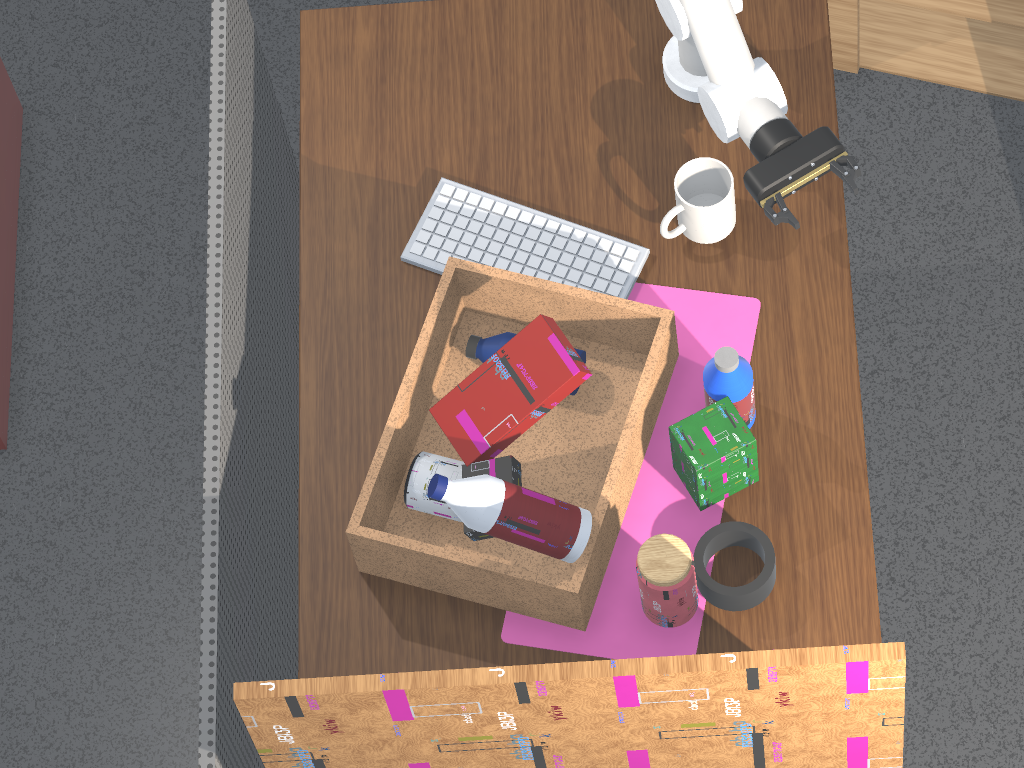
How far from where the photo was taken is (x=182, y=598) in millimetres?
5160

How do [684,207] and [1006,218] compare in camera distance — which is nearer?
[684,207]

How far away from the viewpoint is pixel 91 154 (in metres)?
5.548

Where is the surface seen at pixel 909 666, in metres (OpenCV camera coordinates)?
(0.605, 0.430, 4.993)

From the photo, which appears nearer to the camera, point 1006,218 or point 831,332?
point 831,332

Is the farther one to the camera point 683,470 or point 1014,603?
point 1014,603

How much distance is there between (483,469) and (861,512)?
478 mm

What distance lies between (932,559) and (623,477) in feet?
3.755

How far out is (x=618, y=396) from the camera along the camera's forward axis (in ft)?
13.779

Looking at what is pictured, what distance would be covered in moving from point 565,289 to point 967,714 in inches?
46.83

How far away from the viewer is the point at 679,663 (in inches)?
141.83

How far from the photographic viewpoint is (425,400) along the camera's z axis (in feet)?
13.747

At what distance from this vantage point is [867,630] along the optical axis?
13.214 feet

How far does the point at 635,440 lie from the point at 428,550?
0.976 ft

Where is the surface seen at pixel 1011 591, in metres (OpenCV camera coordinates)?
(0.767, 0.318, 5.032)

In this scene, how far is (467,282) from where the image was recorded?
13.785ft

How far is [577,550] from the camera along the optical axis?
396.7 cm
